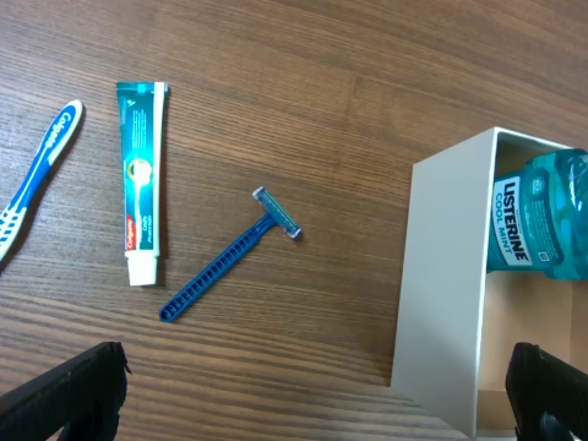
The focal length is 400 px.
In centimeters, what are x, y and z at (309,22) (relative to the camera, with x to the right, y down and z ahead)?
(1.3, -16.5, 33.0)

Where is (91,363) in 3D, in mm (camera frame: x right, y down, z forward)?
(-42, 29, 84)

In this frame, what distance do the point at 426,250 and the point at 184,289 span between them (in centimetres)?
17.4

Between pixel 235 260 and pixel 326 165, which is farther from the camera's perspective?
pixel 326 165

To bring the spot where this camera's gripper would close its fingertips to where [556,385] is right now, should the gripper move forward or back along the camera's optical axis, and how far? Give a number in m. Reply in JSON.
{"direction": "back", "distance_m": 0.023}

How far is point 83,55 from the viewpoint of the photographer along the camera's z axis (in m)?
0.29

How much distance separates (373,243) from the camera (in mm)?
320

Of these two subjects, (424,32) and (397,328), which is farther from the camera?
(424,32)

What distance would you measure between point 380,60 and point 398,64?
0.02 metres

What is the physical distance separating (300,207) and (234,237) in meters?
0.06

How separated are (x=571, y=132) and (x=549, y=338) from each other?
0.21 meters

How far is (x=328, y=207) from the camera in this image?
315 mm

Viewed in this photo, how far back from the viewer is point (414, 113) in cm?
34.3

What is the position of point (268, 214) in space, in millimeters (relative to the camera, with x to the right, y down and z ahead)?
(-18, -4, 297)

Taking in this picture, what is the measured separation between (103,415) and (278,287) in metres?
0.21

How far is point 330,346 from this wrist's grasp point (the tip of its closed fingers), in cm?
21.7

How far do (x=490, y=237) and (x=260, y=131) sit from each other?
7.26 inches

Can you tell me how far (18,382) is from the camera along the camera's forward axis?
257mm

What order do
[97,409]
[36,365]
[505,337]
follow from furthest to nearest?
[505,337] > [36,365] > [97,409]

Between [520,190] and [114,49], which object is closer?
[520,190]

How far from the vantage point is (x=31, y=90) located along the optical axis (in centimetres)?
27.7

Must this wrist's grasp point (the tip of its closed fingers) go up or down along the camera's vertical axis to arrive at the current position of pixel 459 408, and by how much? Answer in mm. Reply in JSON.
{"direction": "down", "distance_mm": 74}

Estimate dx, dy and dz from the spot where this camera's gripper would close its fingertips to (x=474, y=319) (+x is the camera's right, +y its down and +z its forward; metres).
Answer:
(0.099, 0.023, 0.126)

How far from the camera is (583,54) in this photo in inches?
15.72

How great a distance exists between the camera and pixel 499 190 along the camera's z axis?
0.25 metres

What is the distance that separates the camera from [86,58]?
0.29 meters

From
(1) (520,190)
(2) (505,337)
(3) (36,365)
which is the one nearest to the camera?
(1) (520,190)
